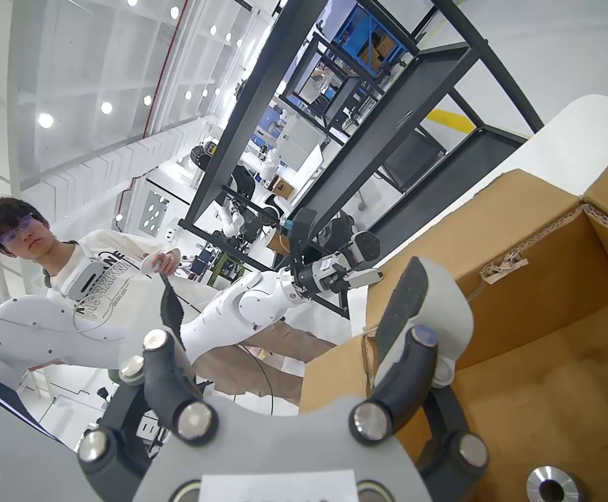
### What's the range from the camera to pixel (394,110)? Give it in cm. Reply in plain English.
Along the camera's viewing axis, pixel (394,110) is 62.3 cm out.

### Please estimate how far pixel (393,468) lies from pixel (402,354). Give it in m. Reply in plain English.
The vector from pixel (393,468) to pixel (402,354) has a length of 0.027 m.

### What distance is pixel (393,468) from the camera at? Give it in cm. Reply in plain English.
Pixel (393,468) appears at a camera distance of 5.5 cm.

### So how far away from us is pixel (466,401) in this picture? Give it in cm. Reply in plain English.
The distance between the lens and pixel (466,401) is 29.3 cm.

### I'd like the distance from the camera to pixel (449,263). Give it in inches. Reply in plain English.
The distance from the camera to pixel (449,263) is 9.4 in.

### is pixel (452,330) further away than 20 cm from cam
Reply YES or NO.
NO

